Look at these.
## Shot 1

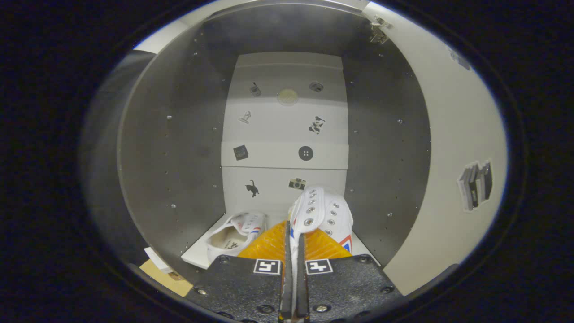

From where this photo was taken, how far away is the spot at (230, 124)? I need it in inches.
14.4
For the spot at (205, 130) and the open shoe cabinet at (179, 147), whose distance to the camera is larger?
spot at (205, 130)
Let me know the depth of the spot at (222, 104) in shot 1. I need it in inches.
13.3
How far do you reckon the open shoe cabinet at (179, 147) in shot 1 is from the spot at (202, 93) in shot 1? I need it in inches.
5.9
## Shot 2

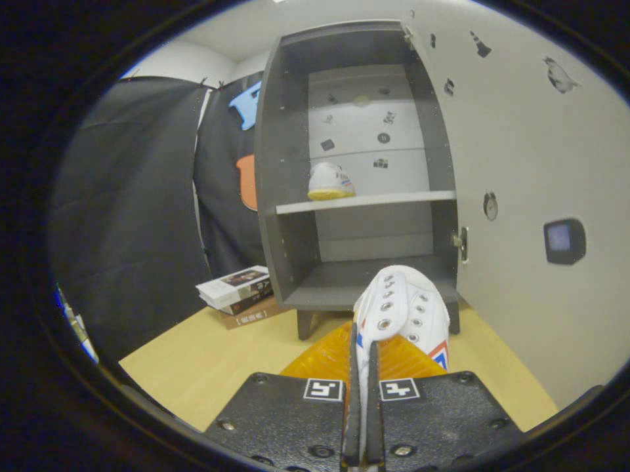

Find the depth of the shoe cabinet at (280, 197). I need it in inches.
17.3
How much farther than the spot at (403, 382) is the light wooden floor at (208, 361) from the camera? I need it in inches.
11.7
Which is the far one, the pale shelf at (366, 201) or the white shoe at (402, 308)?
pale shelf
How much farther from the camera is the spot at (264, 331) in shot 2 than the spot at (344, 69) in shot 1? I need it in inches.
6.0
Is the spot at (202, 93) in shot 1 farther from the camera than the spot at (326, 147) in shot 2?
nope
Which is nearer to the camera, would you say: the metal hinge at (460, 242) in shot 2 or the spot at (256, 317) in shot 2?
metal hinge at (460, 242) in shot 2
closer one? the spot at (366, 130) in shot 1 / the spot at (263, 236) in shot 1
spot at (263, 236) in shot 1
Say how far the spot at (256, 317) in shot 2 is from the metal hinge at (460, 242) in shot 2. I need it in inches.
21.9
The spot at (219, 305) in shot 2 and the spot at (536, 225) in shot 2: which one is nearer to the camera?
spot at (536, 225) in shot 2
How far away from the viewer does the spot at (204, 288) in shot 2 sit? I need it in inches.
22.6
